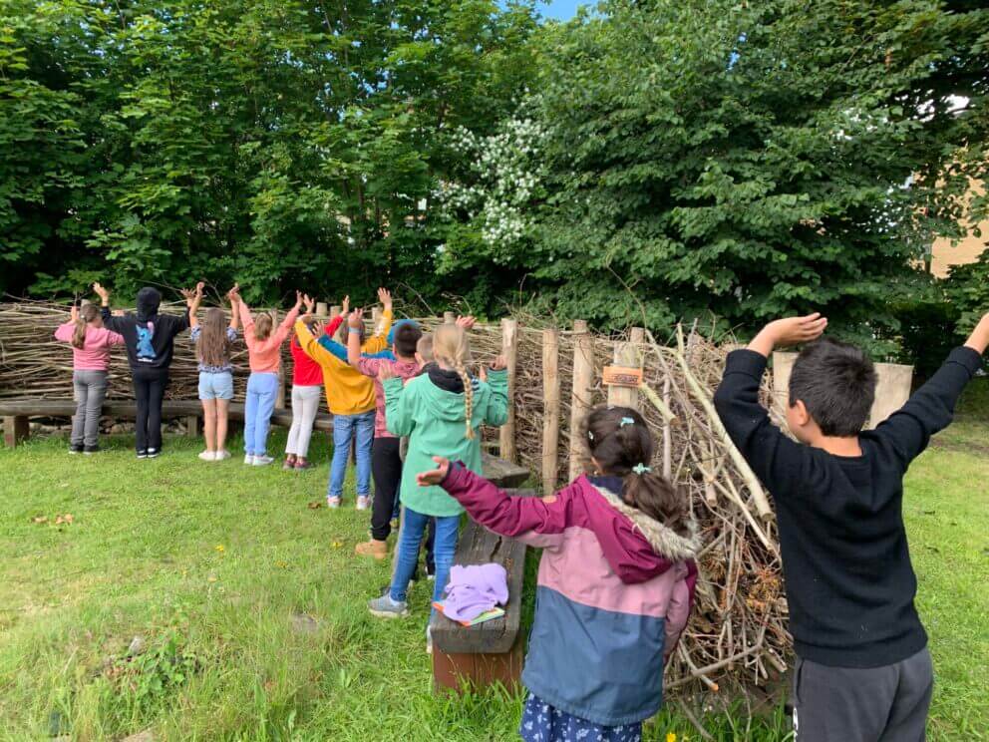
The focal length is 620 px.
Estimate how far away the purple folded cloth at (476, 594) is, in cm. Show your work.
Opposite edges: (435, 604), (506, 604)
Actual size ≈ 34.2 cm
Size in the image = 506 - 435 = 71 px
Depth = focal length · actual size / size in the image = 620 · 34.2 / 71 = 298.6 cm
